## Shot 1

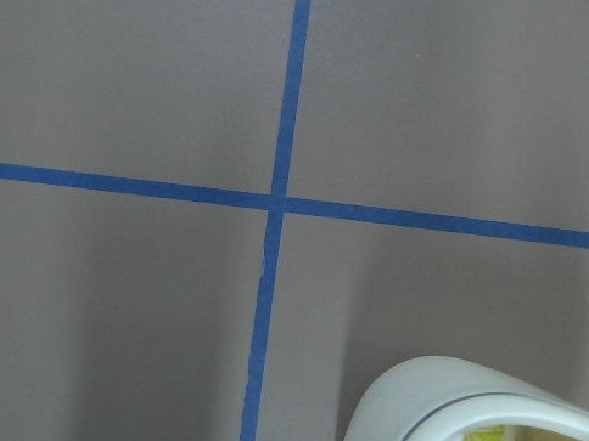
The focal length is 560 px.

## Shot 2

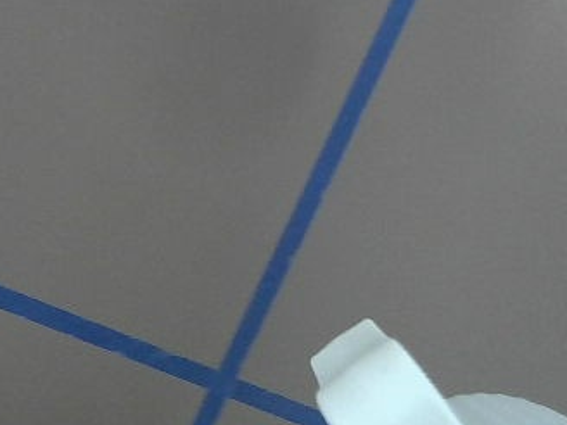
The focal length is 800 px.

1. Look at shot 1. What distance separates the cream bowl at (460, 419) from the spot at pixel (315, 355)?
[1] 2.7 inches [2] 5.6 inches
[2] 5.6 inches
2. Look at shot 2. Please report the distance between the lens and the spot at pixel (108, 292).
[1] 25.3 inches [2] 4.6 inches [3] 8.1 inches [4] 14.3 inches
[4] 14.3 inches
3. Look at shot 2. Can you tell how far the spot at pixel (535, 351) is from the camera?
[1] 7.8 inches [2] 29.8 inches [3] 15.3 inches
[3] 15.3 inches
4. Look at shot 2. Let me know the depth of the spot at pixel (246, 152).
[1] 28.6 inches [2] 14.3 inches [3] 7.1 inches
[2] 14.3 inches
